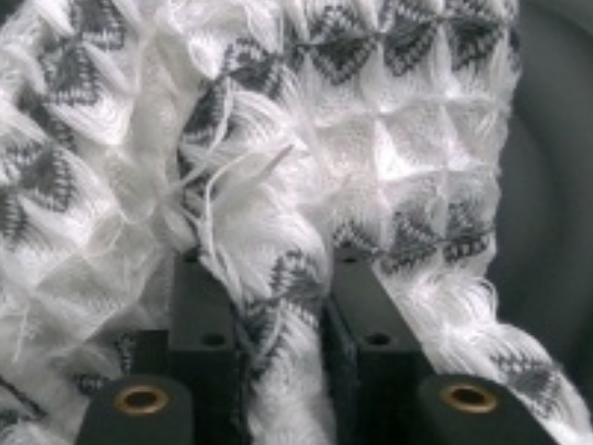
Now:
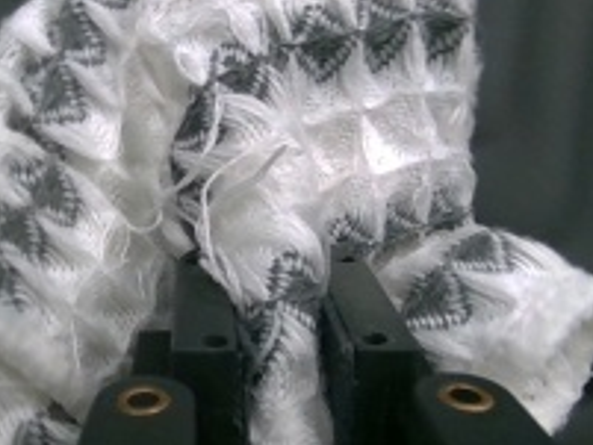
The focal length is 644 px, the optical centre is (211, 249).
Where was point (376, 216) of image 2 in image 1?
moved
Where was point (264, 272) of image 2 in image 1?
moved
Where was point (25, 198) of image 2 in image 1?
moved
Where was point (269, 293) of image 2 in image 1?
moved
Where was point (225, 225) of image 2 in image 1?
moved
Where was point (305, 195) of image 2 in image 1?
moved
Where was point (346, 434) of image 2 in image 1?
on the gripper
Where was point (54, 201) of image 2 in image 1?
moved
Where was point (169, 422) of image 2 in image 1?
on the gripper
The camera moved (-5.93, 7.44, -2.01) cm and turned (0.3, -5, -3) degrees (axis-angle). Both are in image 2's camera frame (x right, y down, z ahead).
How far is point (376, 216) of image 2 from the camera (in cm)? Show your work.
In image 1: it moved, so can't triangulate
Depth ≈ 10.7 cm
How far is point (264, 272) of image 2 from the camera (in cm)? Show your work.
In image 1: it moved, so can't triangulate
Depth ≈ 9.0 cm
